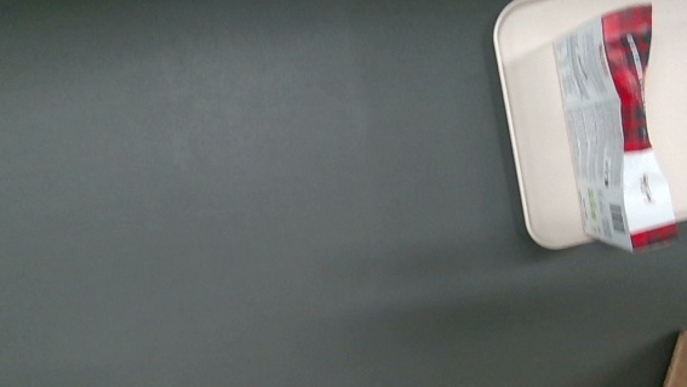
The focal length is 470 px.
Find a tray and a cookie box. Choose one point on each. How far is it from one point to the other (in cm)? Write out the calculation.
Tray: at (530, 141), depth ≈ 51.0 cm
Cookie box: at (619, 127), depth ≈ 41.5 cm
Gap in the image plane ≈ 3.7 cm
Depth gap = 51.0 - 41.5 = 9.5 cm
Straight-line distance = √(gap in the image plane² + depth gap²) = √(3.7² + 9.5²) = 10.2 cm
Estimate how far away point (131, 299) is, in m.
0.58
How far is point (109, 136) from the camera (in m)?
0.54
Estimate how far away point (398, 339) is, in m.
0.57
